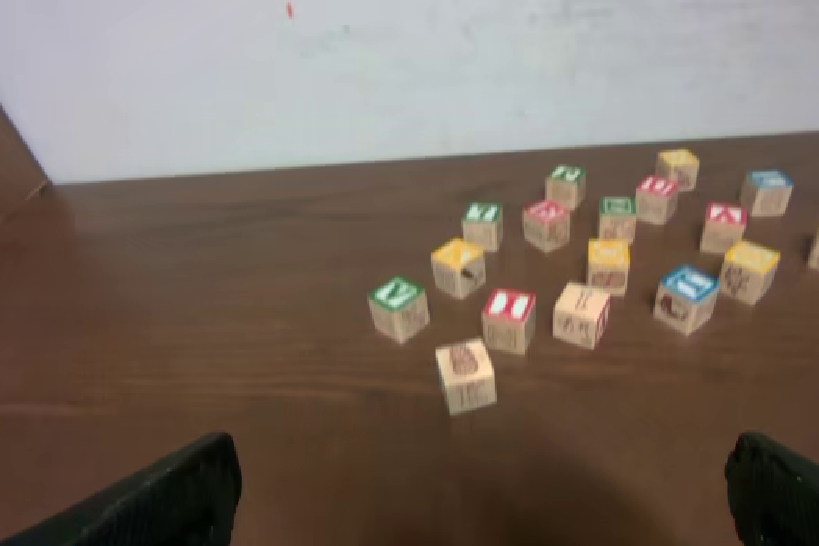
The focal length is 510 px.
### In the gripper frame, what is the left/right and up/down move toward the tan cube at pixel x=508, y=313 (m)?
right 0.020, down 0.094

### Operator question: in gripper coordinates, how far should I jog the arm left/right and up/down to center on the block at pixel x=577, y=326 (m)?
right 0.065, down 0.101

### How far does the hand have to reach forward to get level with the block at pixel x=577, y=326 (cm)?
21.8

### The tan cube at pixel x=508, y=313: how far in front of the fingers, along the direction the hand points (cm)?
22.1

